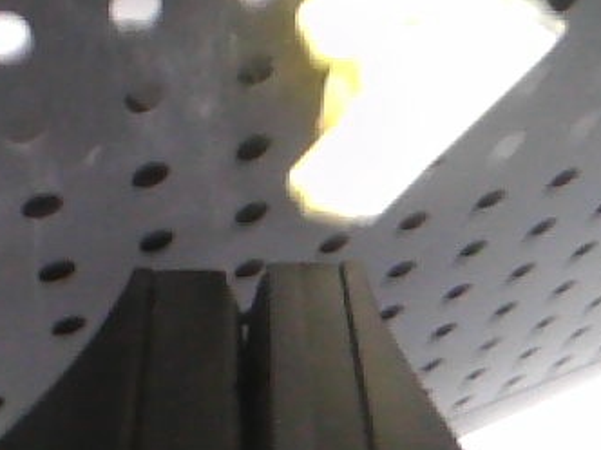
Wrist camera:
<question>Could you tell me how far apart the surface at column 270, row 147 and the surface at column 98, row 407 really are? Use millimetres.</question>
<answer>76 mm</answer>
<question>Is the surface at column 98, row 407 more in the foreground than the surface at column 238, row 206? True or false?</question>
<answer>true</answer>
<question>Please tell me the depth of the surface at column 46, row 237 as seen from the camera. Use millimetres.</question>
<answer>145 mm</answer>
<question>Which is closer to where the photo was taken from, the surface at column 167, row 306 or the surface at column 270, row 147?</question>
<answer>the surface at column 167, row 306</answer>
